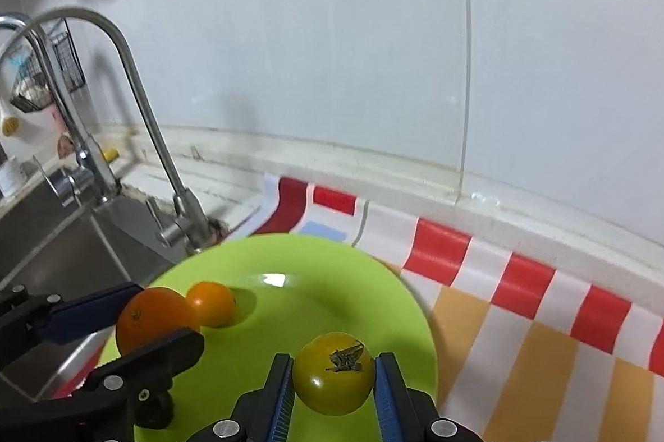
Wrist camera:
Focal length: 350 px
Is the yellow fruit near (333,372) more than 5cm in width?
no

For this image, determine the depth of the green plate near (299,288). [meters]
I'd estimate 0.240m.

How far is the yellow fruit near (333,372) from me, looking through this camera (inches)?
The yellow fruit near (333,372) sits about 4.2in away.

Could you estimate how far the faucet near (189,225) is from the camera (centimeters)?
Looks like 30.2cm.

